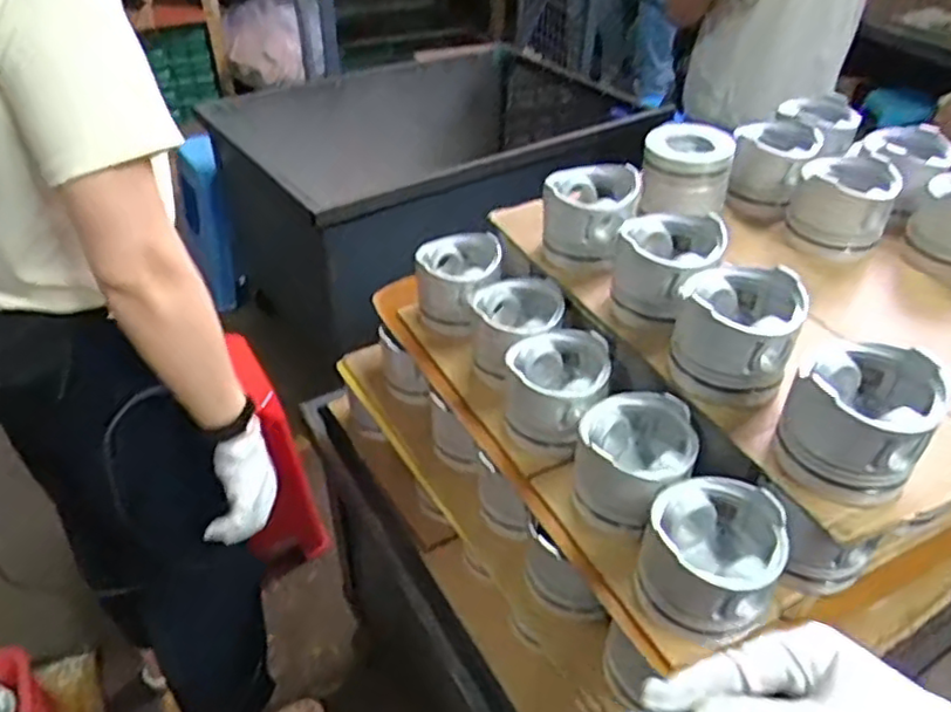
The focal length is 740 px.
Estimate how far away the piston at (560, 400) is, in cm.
75.3
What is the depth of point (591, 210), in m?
0.794
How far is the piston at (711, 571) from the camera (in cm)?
58.5
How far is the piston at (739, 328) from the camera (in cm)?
65.5
